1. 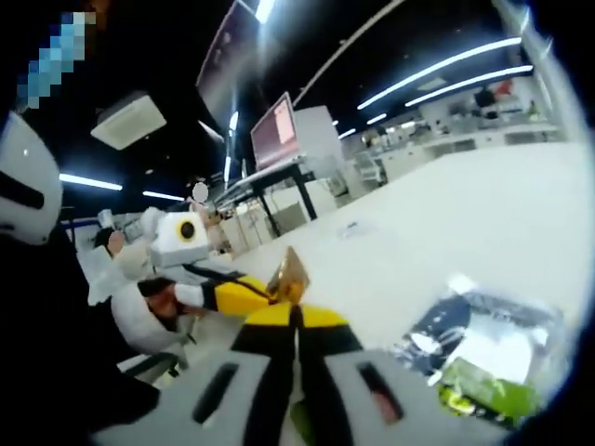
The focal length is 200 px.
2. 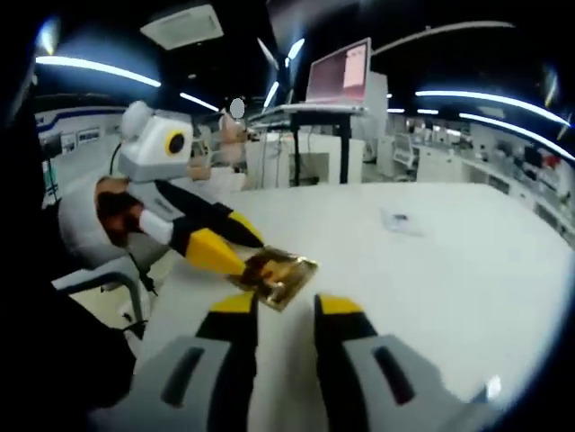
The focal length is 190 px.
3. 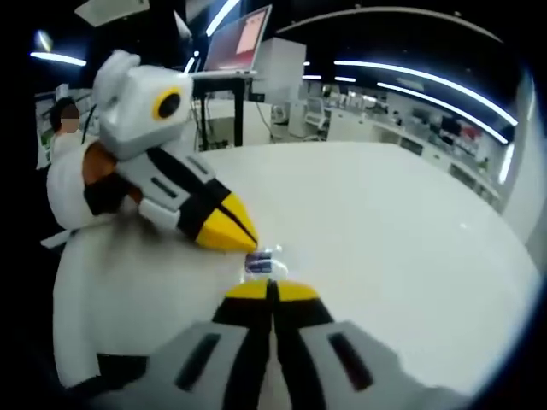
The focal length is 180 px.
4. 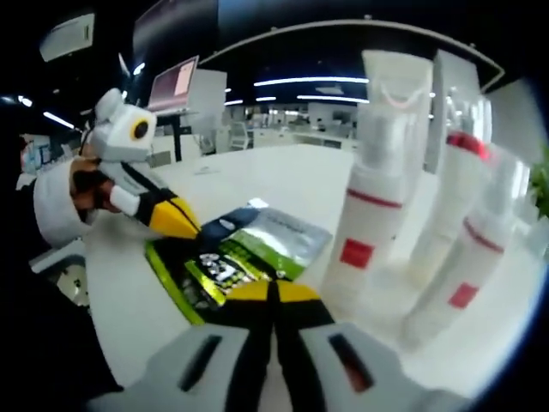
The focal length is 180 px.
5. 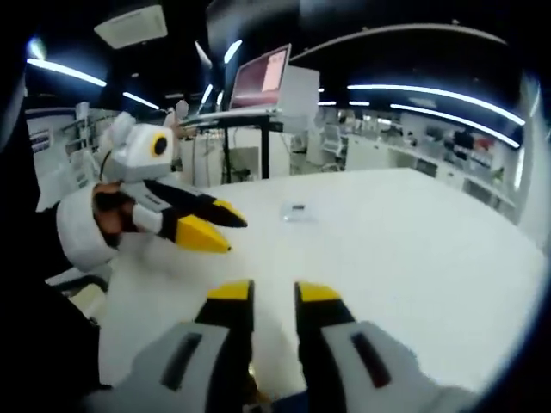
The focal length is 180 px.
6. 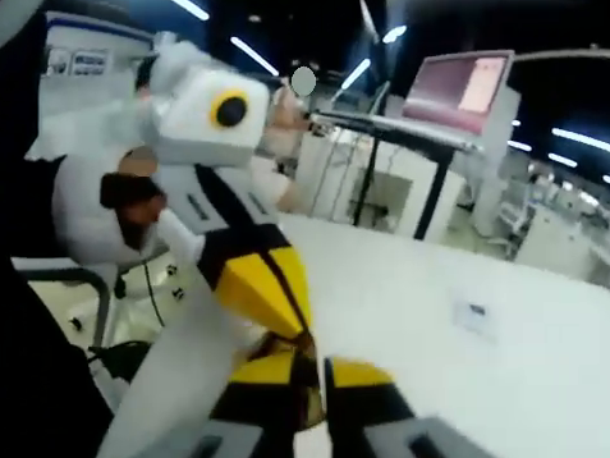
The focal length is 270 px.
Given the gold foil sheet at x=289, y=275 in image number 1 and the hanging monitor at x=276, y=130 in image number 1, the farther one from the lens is the hanging monitor.
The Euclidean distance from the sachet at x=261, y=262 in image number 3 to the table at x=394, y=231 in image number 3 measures 16.8 cm.
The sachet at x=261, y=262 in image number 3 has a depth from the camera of 14.0 cm.
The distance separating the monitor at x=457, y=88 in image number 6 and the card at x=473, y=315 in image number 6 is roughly 51.9 cm.
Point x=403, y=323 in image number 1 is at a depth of 11.7 cm.
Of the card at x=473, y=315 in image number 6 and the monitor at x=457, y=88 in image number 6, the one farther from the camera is the monitor.
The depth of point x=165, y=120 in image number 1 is 227.2 cm.
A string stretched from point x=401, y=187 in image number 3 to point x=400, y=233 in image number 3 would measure 16.6 cm.
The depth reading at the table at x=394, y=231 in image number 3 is 18.5 cm.
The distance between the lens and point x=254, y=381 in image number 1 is 4.7 cm.
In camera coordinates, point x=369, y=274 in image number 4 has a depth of 7.8 cm.
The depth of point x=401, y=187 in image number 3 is 29.5 cm.
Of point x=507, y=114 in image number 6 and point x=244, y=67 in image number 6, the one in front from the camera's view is point x=507, y=114 in image number 6.
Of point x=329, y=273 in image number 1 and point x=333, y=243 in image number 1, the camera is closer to point x=329, y=273 in image number 1.
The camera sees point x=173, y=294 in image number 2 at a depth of 13.5 cm.
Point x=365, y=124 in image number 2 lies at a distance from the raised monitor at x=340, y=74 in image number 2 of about 406.0 cm.
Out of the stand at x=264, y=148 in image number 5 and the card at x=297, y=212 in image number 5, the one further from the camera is the stand.
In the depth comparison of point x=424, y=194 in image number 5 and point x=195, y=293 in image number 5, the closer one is point x=195, y=293 in image number 5.
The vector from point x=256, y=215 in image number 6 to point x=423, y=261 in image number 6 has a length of 27.6 cm.
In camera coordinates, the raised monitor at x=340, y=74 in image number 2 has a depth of 47.0 cm.
